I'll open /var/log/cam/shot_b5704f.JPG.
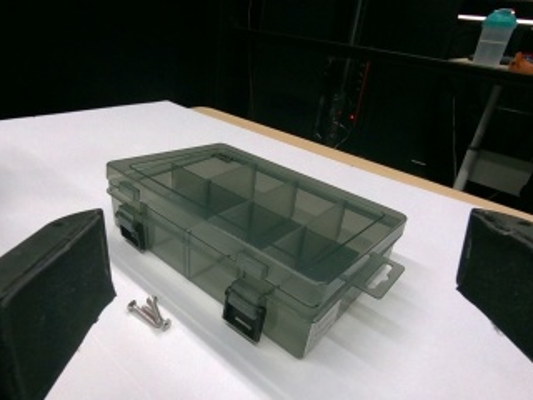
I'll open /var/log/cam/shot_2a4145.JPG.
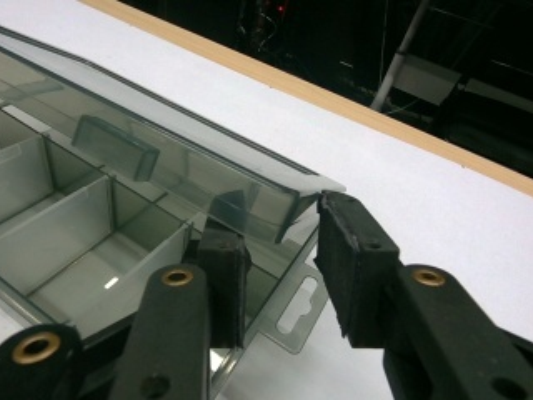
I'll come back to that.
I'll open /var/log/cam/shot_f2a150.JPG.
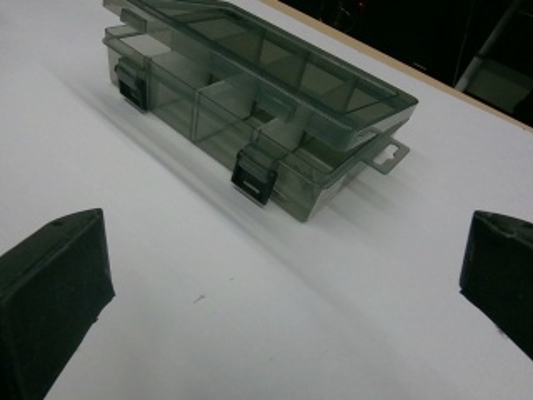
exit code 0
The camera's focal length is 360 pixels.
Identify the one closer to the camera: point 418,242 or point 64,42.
point 418,242
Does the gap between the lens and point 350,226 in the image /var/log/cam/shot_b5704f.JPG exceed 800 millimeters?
nope
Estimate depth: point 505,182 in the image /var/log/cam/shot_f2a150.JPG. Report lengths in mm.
309
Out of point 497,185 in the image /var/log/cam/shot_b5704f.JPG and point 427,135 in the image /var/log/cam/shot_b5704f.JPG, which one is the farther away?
point 427,135 in the image /var/log/cam/shot_b5704f.JPG
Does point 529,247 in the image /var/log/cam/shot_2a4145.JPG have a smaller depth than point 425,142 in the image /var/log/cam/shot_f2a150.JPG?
yep
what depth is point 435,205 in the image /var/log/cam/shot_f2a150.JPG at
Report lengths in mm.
264
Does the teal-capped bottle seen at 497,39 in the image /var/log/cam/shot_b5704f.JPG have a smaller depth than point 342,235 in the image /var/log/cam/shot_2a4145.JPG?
nope
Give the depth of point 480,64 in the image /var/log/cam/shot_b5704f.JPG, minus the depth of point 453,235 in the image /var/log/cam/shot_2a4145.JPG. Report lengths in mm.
919
